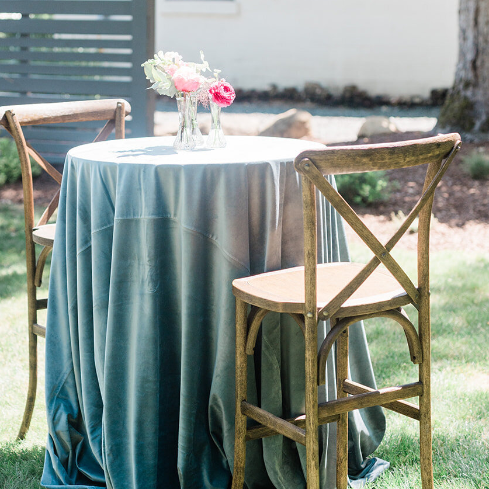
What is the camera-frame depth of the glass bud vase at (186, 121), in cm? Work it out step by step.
Edges: (190, 93), (187, 150)
Physical span parallel to the image plane ≈ 20.2 cm
Span in pixels = √((190 − 187)² + (150 − 93)²) = 57 px
Focal length ≈ 860 px
Distance from the camera = focal length × physical span / span in pixels = 860 × 20.2 / 57 = 304.8 cm
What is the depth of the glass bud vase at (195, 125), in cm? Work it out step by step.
Edges: (195, 94), (196, 150)
Physical span parallel to the image plane ≈ 19.9 cm
Span in pixels = √((196 − 195)² + (150 − 94)²) = 56 px
Distance from the camera = focal length × physical span / span in pixels = 860 × 19.9 / 56 = 305.6 cm
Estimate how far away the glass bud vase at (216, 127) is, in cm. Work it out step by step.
Edges: (210, 99), (210, 148)
Physical span parallel to the image plane ≈ 17.4 cm
Span in pixels = 148 − 99 = 49 px
Distance from the camera = focal length × physical span / span in pixels = 860 × 17.4 / 49 = 305.4 cm
